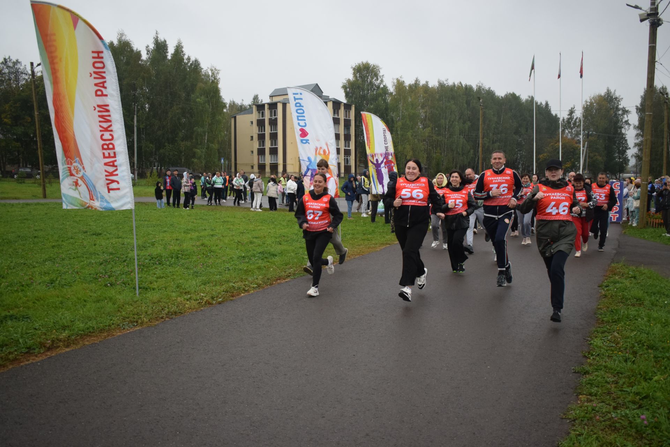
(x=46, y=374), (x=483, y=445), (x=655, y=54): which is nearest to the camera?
(x=483, y=445)

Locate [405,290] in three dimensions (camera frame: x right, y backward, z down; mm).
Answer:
(1014, -7129, 961)

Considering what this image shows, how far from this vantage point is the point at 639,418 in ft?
11.9

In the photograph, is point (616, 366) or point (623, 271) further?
point (623, 271)

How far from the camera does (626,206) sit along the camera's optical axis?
76.1ft

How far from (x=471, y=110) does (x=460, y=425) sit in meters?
81.1

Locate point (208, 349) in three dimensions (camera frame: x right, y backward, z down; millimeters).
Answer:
(-1346, -5273, 1340)

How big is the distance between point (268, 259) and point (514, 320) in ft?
18.7

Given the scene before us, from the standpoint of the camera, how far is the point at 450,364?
4832 millimetres

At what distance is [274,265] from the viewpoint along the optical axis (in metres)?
10.0

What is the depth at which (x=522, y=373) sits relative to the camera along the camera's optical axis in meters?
4.60

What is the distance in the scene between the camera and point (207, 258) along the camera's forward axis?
10.6 meters

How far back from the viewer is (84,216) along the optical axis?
19.2 m

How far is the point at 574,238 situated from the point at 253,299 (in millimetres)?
4559

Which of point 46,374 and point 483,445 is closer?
point 483,445

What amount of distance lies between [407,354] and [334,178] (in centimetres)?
750

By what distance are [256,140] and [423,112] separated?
84.8ft

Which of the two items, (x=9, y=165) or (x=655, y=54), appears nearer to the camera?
(x=655, y=54)

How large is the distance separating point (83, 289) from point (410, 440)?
6260mm

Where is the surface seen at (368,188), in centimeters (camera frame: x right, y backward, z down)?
(143, -2106, -147)

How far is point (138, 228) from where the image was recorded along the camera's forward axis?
50.8 feet

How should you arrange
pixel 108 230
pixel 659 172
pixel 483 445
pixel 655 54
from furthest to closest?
pixel 659 172
pixel 655 54
pixel 108 230
pixel 483 445

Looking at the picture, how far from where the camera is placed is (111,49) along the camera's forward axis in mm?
59281
